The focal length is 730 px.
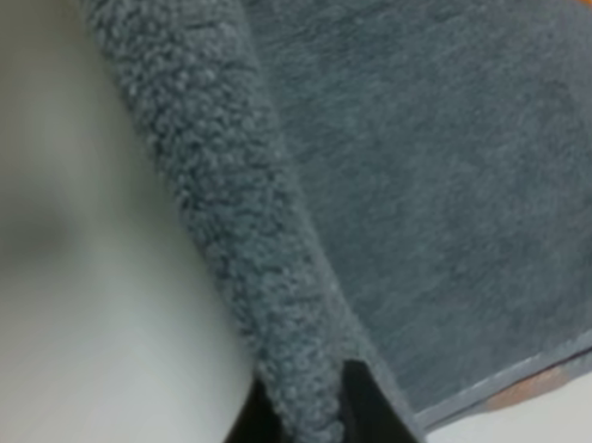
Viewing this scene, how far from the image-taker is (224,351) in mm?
260

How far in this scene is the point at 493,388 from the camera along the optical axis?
0.265 meters

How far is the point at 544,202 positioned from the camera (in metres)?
0.266

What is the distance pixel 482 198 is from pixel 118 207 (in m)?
0.129

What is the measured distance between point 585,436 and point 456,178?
0.107m

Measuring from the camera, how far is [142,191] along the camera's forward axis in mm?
258

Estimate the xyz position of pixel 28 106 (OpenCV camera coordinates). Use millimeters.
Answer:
(-94, -40, 256)

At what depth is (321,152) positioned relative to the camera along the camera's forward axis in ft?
0.828

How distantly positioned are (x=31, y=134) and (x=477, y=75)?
0.158 metres

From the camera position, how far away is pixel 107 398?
25.7 cm

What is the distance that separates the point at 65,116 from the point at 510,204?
161 millimetres

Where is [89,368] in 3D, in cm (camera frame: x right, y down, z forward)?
(-7.3, 5.2, 25.6)

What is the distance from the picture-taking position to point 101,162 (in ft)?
0.843

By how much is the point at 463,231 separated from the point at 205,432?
117mm

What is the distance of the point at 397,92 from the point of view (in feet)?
0.840

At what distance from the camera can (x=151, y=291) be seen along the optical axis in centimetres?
25.8

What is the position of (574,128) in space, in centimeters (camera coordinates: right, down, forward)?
(10.1, -3.4, 26.8)

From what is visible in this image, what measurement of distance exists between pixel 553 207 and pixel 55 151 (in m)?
0.179
